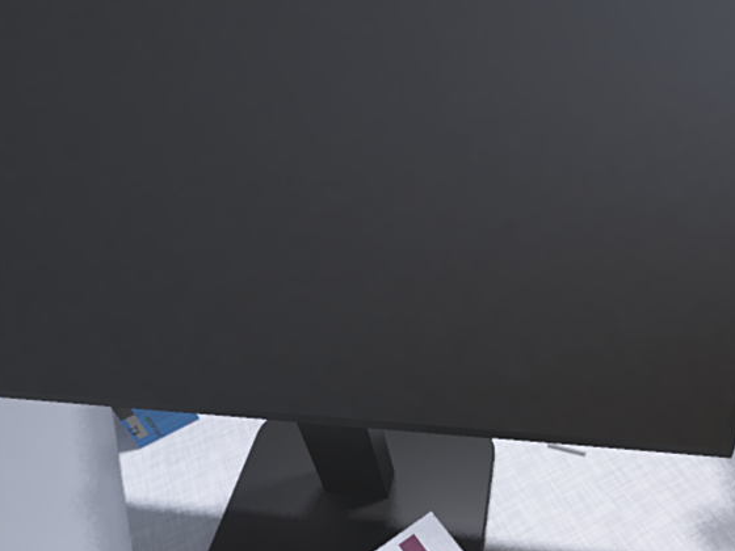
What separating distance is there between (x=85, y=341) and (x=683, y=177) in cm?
39.3

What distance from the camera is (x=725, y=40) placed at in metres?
0.247

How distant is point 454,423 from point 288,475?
0.684ft

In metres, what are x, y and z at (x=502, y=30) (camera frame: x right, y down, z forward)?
(0.053, -0.096, 0.267)

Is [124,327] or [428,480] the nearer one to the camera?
[124,327]

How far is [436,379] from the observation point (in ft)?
1.408

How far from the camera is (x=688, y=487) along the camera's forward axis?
0.536m

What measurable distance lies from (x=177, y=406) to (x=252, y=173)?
0.241 metres

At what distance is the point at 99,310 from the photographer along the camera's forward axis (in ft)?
1.509

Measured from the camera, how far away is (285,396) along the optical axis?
0.481 metres

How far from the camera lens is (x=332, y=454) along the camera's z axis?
21.28 inches

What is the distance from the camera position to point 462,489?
56.3 centimetres

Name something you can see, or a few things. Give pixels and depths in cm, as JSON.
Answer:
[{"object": "monitor", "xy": [366, 210], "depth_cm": 34.8}]

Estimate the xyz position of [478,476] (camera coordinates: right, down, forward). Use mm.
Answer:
(93, 168, 569)

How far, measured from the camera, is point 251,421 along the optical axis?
2.195ft

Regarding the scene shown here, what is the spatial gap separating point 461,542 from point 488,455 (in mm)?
80
